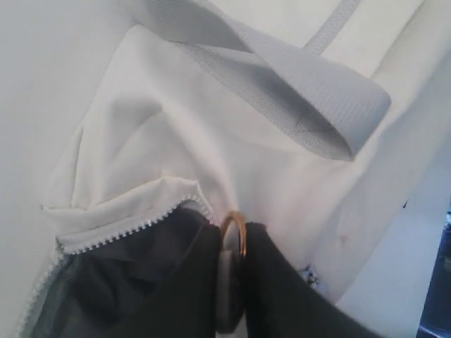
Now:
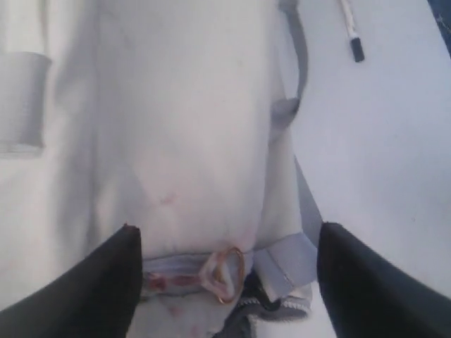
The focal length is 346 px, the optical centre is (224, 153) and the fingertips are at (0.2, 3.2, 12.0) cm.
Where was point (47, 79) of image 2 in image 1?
[382, 120]
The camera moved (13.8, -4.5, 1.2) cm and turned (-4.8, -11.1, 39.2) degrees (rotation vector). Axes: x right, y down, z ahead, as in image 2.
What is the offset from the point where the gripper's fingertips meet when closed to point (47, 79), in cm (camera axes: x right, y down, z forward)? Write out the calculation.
In image 1: (382, 120)
Lens distortion: small
Without the rotation = (382, 120) rotated by (4.8, 11.1, -39.2) degrees = (395, -42)
Shift in x = 395 - 47 = 348 px
Pixels from centre = 395 - 224 = 171 px
Depth = (focal length * move right - pixels from centre * move ahead) / shift = (346 * 13.8 - 171 * 1.2) / 348 = (4774.8 - 205.2) / 348 = 4569.6 / 348 = 13.1 cm
Right of the camera = (x - centre x) * depth / focal length = (47 - 224) * 13.1 / 346 = -6.7 cm
Down from the camera = (y - centre y) * depth / focal length = (79 - 153) * 13.1 / 346 = -2.8 cm
From the fingertips = (right, down, depth) - fingertips = (-6.7, -2.8, 13.1) - (0.2, 3.2, 12.0) = (-6.9, -6.0, 1.1) cm
Would the fingertips close on that exact spot? no
